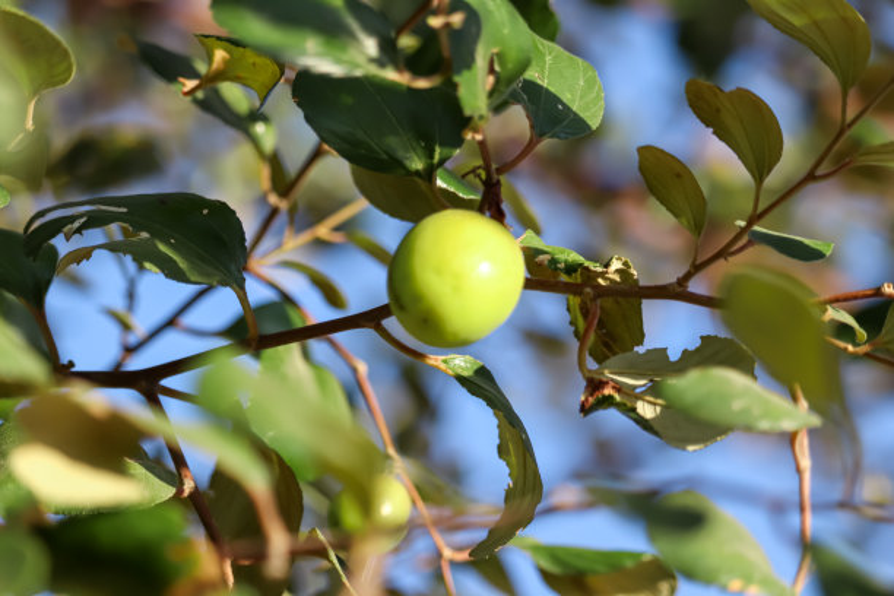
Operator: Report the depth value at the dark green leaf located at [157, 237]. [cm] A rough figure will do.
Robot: 25 centimetres
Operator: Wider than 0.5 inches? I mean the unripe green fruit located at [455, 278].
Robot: yep
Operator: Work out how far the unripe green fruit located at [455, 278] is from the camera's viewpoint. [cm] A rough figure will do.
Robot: 23 centimetres
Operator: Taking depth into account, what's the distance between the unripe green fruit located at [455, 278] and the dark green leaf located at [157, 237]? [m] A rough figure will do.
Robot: 0.06 metres
